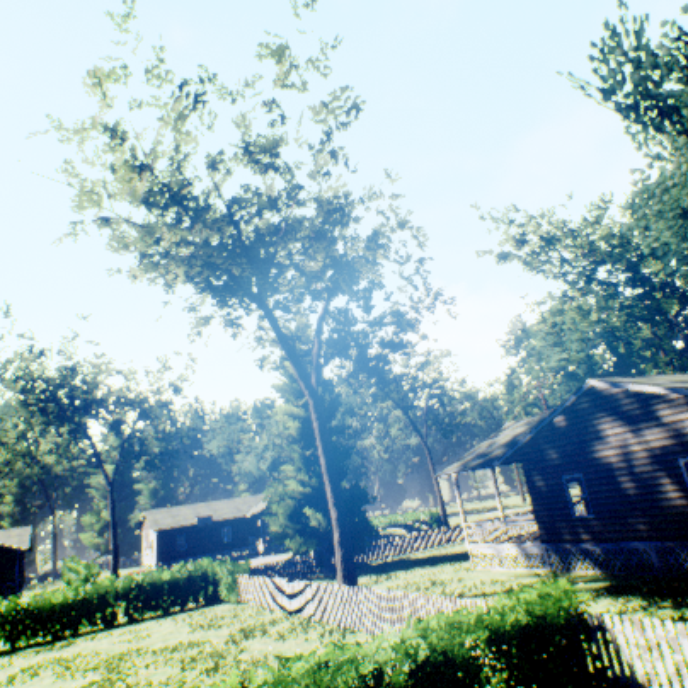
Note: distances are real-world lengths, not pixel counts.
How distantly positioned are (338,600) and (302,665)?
36.4 feet

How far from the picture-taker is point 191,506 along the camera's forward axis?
6767 centimetres

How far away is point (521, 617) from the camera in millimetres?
9468

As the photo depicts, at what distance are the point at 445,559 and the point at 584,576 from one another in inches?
504

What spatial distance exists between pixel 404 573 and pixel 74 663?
51.5 ft

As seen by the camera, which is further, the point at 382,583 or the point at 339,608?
the point at 382,583

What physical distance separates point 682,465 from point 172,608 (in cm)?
2641

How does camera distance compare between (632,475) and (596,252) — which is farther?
(596,252)

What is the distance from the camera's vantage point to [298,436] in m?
35.4

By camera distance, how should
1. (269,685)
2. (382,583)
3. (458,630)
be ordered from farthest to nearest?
1. (382,583)
2. (458,630)
3. (269,685)

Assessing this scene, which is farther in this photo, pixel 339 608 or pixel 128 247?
pixel 128 247

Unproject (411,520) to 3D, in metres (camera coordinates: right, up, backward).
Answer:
(7.47, -19.13, -61.63)

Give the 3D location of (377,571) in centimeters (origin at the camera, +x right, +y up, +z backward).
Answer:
(194, -1287, -3237)

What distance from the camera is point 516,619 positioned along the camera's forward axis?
933 centimetres

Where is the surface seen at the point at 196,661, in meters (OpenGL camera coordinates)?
(-4.52, -9.70, -17.79)

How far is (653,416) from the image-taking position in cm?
1860

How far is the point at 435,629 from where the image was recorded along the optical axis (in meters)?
8.75

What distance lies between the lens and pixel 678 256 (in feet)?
87.6

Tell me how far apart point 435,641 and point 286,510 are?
2667 centimetres

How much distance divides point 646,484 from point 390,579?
14041 millimetres

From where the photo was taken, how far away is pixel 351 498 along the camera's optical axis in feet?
115

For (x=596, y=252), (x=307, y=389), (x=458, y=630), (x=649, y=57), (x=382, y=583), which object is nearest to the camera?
(x=458, y=630)

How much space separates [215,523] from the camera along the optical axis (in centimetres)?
6429
